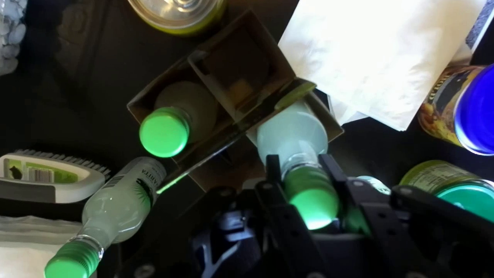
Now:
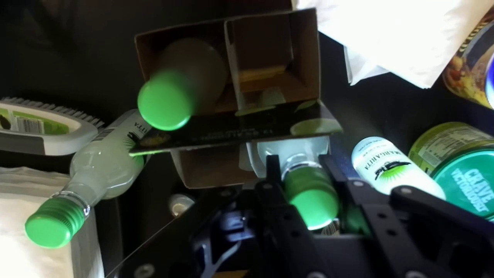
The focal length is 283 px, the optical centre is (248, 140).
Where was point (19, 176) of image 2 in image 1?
[25, 225]
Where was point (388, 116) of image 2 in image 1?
[374, 157]
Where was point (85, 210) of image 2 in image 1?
[100, 252]
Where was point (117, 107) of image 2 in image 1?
[123, 155]
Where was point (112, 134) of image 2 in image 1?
[122, 181]
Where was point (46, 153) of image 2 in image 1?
[56, 201]
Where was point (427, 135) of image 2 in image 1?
[411, 173]
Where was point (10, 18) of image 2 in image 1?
[31, 79]
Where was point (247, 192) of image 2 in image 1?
on the gripper
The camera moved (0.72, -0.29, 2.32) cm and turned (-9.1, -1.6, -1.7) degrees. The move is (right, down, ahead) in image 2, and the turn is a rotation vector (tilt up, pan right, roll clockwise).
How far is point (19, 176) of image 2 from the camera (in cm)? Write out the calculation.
In image 1: (25, 225)
Lens distortion: small
Without the rotation = (25, 225) rotated by (9.1, 1.6, 1.7) degrees = (43, 171)
Disparity in x = 43 - 19 = 24 px
Pixels from centre = 43 - 248 = -205 px
Depth = (focal length * move right - pixels from centre * move ahead) / disparity = (283 * 0.72 - (-205) * 2.32) / 24 = (203.76 - (-475.6)) / 24 = 679.36 / 24 = 28.3 cm
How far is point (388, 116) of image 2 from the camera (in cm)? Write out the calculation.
In image 1: (374, 157)
Lens distortion: small
Without the rotation = (374, 157) rotated by (9.1, 1.6, 1.7) degrees = (384, 116)
Disparity in x = 384 - 388 = -4 px, too small to triangulate
Depth: about 31.3 cm
